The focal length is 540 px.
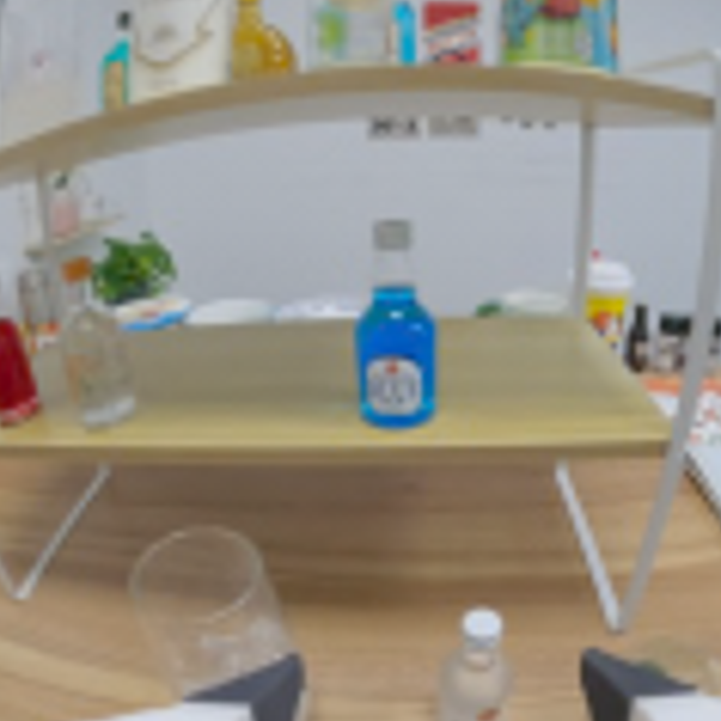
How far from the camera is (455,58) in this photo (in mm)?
1728

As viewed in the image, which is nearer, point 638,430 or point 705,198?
point 638,430

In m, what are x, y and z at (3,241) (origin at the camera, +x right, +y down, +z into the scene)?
(-0.991, -0.346, 1.188)

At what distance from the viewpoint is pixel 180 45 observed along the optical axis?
0.661 feet

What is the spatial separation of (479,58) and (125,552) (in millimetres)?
1940

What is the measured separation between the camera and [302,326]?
16.85 inches

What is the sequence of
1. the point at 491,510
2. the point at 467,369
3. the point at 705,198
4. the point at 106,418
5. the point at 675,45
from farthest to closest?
1. the point at 705,198
2. the point at 675,45
3. the point at 491,510
4. the point at 467,369
5. the point at 106,418

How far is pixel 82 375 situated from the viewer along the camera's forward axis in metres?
0.27

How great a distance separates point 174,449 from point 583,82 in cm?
25.6

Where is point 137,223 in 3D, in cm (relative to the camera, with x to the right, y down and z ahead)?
(-90.9, -56.3, 198.0)

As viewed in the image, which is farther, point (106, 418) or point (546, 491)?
point (546, 491)

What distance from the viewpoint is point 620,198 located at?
6.113ft

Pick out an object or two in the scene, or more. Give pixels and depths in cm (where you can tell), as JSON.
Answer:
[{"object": "white cap", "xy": [479, 626], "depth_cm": 21.4}, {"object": "empty clear glass cup", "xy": [210, 607]}, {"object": "white-framed two-tier wooden rack", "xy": [717, 241], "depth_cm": 19.2}, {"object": "red container", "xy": [9, 369], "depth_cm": 29.0}, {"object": "blue bottle", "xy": [394, 351], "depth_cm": 24.9}]

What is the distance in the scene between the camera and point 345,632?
32.9 cm

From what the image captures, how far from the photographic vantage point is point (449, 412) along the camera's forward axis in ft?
0.91

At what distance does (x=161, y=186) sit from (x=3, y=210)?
0.92 metres

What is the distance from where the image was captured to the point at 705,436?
511mm

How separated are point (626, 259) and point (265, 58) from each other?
200.8 cm
